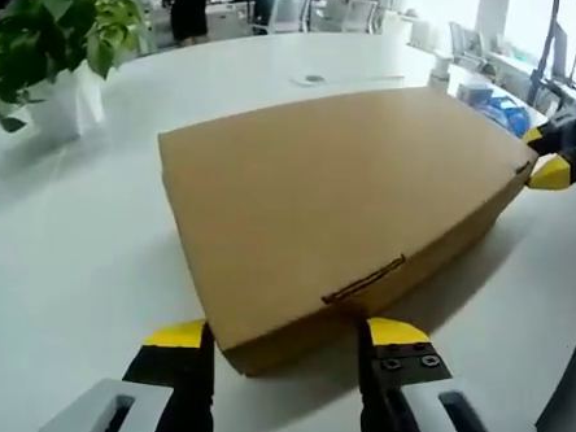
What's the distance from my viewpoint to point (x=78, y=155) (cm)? Around 32.4 cm
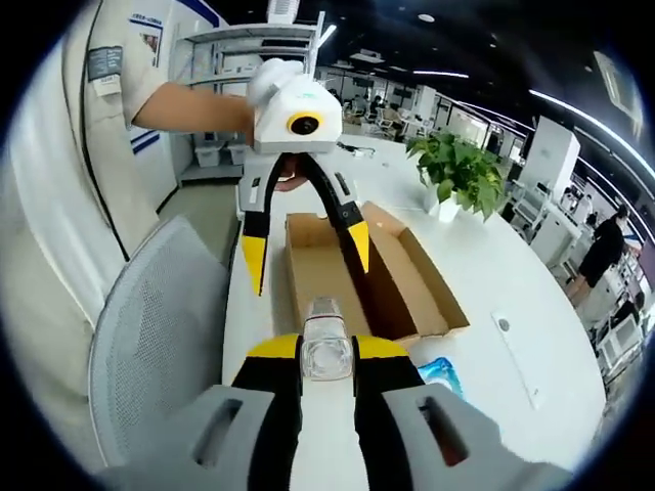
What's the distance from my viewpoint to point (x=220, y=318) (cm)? Around 34.3 cm
